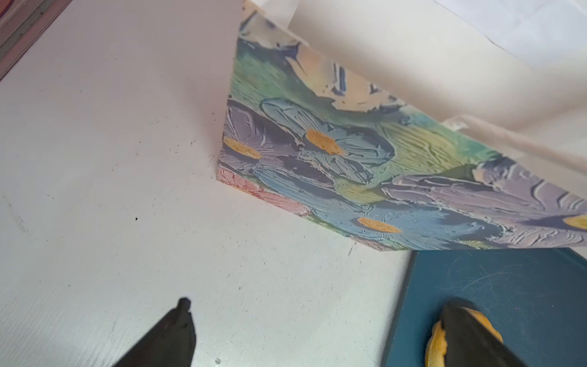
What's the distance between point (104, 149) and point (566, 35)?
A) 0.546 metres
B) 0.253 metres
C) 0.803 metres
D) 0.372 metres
D) 0.372 metres
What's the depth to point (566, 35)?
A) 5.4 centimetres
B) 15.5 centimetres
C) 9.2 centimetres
B) 15.5 centimetres
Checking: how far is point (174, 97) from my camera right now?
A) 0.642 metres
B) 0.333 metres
B) 0.333 metres
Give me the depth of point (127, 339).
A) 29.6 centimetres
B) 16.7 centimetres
A) 29.6 centimetres
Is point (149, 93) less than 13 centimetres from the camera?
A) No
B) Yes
A) No
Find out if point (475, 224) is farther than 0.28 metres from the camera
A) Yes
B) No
B) No
